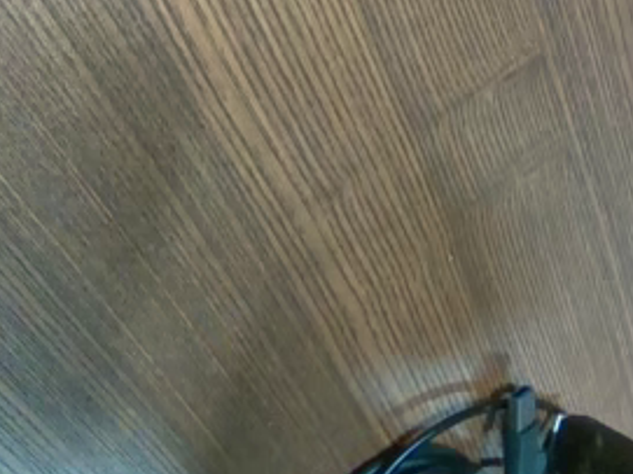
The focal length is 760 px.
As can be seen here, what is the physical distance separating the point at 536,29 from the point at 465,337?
107mm

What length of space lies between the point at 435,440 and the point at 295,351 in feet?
0.265

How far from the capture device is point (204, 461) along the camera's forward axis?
0.792ft

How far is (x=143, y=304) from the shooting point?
206mm

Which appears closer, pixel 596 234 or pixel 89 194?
pixel 89 194

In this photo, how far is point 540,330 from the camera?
29.5 cm

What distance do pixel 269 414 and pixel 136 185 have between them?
0.094 meters

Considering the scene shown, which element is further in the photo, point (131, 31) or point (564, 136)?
point (564, 136)

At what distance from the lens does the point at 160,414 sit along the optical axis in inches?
8.84

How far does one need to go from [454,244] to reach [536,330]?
2.42 inches

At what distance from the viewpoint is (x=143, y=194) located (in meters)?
0.192

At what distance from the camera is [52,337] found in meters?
0.196

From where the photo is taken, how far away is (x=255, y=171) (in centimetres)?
20.5

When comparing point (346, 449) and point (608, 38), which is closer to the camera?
point (608, 38)

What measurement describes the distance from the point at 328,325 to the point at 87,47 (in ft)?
0.384

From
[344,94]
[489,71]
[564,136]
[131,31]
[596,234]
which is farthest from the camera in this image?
[596,234]

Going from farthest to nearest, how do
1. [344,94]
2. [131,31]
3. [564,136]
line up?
[564,136], [344,94], [131,31]

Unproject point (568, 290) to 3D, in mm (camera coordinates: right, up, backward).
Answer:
(89, -19, -294)

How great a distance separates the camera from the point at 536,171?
0.259 meters

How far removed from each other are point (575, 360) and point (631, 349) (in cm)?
3.0

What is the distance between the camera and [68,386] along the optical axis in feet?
0.672

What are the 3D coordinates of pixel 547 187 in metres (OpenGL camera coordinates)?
(0.075, 0.017, -0.265)

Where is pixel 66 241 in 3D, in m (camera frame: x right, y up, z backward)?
(-0.063, -0.001, -0.186)
